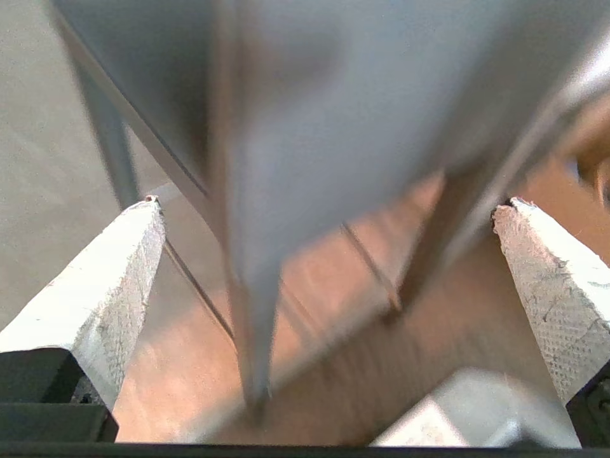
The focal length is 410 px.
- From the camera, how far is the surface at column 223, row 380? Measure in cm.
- about 81.7 centimeters
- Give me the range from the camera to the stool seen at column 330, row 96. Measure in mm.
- about 217 millimeters
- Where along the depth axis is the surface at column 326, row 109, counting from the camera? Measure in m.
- about 0.223 meters
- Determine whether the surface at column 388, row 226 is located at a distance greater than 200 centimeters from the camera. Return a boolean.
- false
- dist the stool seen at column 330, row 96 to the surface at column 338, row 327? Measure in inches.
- about 30.1 inches
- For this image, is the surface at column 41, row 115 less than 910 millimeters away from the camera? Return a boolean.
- false
